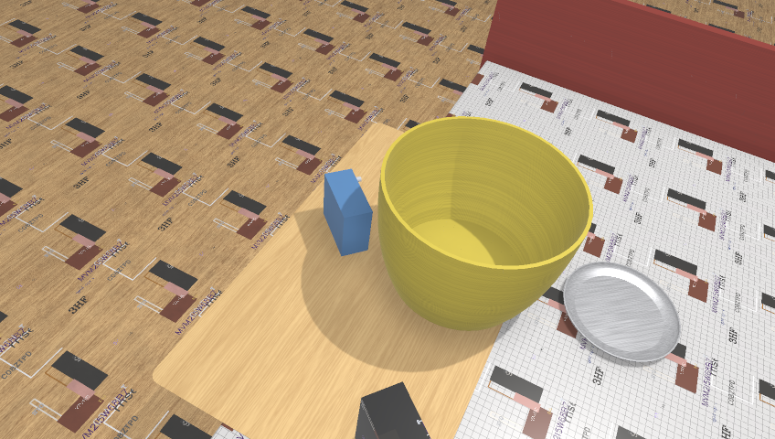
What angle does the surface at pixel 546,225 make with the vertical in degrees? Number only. 10
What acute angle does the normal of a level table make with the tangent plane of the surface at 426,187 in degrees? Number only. 12
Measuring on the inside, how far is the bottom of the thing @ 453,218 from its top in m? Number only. 0.169
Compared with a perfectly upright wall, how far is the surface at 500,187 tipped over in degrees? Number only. 11
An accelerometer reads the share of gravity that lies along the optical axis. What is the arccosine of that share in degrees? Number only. 42
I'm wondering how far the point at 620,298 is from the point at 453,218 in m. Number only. 0.260
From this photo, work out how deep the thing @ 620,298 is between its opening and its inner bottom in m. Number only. 0.009
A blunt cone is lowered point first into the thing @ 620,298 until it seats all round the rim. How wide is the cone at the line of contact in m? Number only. 0.156
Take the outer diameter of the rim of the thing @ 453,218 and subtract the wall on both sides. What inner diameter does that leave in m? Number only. 0.244
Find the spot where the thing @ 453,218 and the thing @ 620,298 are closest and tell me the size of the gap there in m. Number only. 0.042
